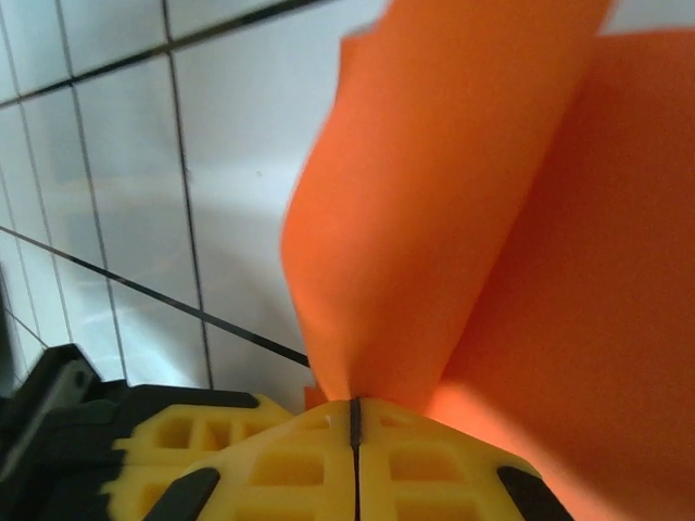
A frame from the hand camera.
How far away from the viewer does the point at (390, 66) sit?
A) 907 mm
B) 413 mm
C) 86 mm
D) 188 mm
C
which one is more distant the point at (165, 398) or the point at (16, 309)
A) the point at (165, 398)
B) the point at (16, 309)
B
What's the camera's distance to the point at (103, 74)?
A) 59 mm
B) 188 mm
C) 33 mm
D) 105 mm
B
How far away from the viewer does the point at (304, 65) sit?
A) 66 mm
B) 181 mm
C) 299 mm
D) 110 mm
D
For this image, determine the depth of the point at (58, 403).
A) 137 mm
B) 92 mm
C) 203 mm
D) 300 mm
A
Camera distance of the point at (547, 253)?
A) 279 mm
B) 81 mm
C) 150 mm
B
